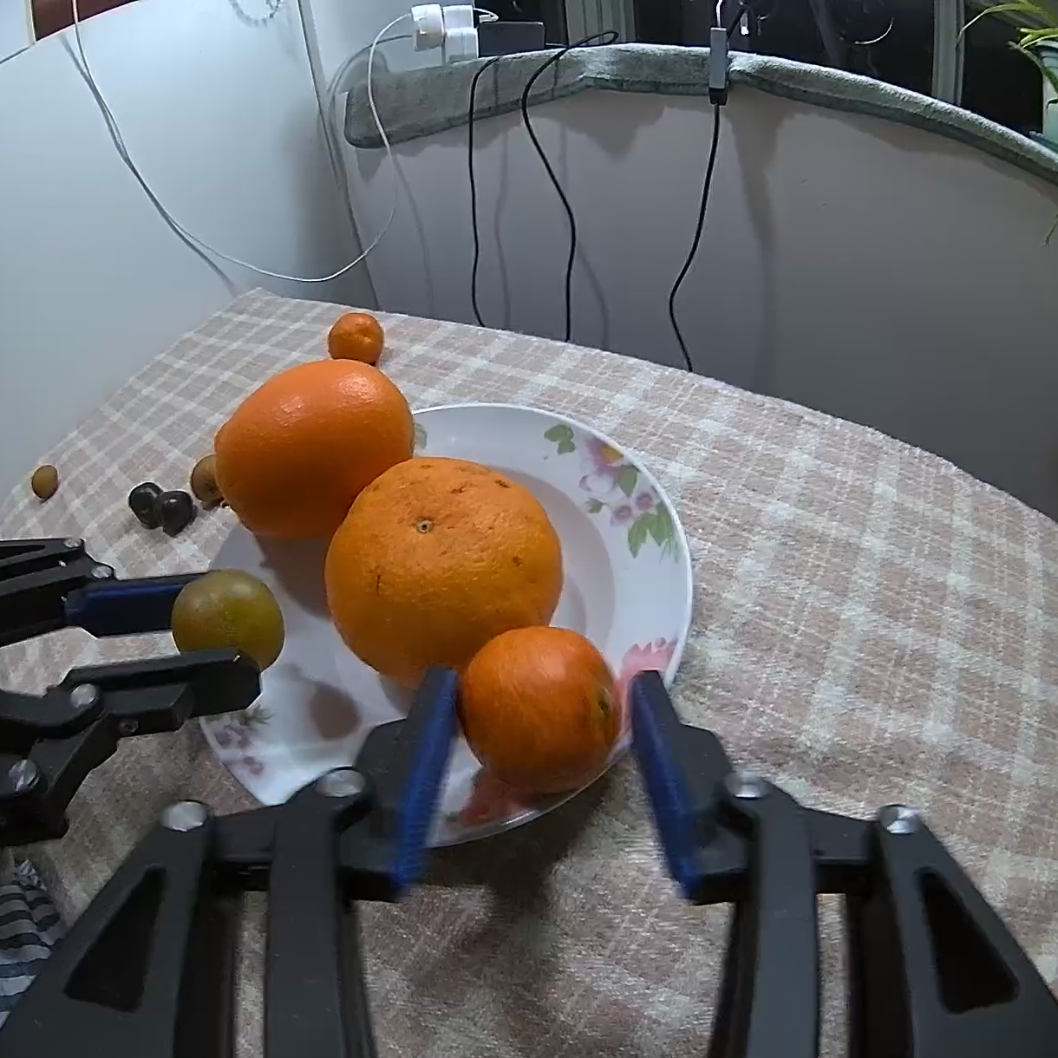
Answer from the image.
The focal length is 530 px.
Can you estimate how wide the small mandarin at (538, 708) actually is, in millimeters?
approximately 36 mm
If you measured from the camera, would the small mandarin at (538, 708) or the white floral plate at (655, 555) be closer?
the small mandarin
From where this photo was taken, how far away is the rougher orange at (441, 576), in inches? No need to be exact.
approximately 5 in
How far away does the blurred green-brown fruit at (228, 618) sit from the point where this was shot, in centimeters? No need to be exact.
approximately 12 cm
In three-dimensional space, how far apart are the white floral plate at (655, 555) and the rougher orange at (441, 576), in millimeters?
approximately 73 mm
